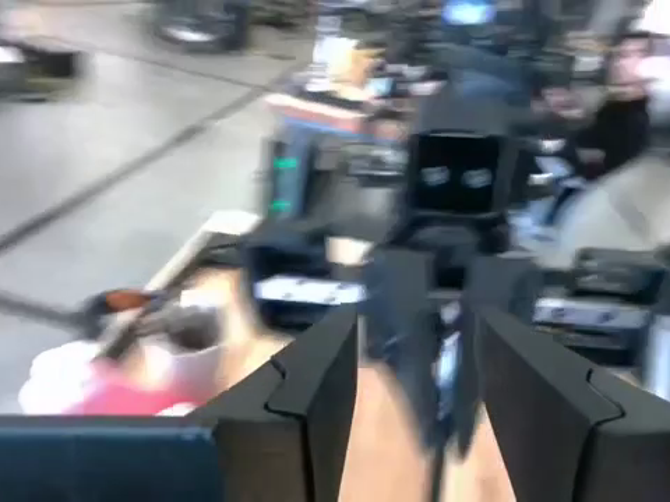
Which one's nearer, the point at [328, 172] or the point at [399, 286]?

the point at [399, 286]

Straight-line distance, the point at [328, 172] to the point at [450, 122]?

roughly 264 centimeters

What's farther from the viewpoint: the point at [197, 202] or the point at [158, 63]?

the point at [158, 63]

Tell me how far into the scene the point at [450, 122] sits, measured from the camera.

roughly 20 centimeters

Tell me the distance from the viewpoint to the point at [667, 354].

roughly 63 centimeters

how far away is the point at [143, 138] from the point at [667, 354]

roughly 345 centimeters

What's the depth to the point at [143, 138]?

roughly 337 centimeters

Can you measure the point at [158, 63] to the point at [197, 202]?

roughly 318 centimeters

